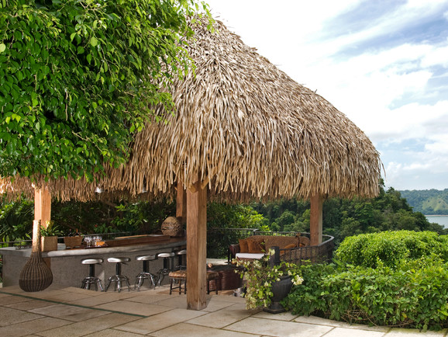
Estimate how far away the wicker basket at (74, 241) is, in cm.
803.1
